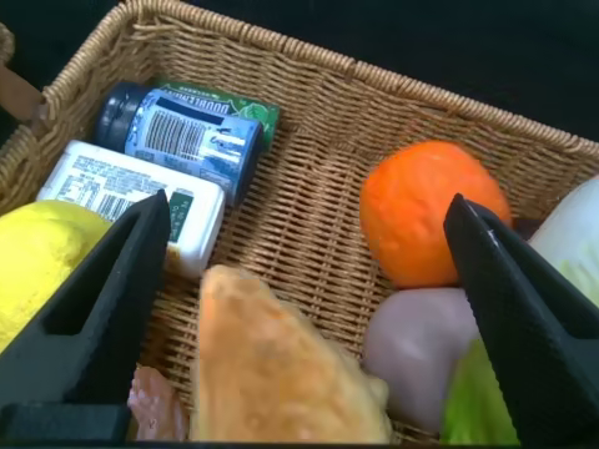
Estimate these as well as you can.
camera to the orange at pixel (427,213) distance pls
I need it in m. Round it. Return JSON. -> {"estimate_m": 0.19}
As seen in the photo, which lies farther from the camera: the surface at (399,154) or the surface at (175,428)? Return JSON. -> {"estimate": "surface at (399,154)"}
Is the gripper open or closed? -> The gripper is open, with its fingers apart.
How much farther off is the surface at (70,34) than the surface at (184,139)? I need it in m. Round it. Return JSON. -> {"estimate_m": 0.09}
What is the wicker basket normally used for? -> It is normally used for holding or carrying things.
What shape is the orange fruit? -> It is roughly round, like a ball.
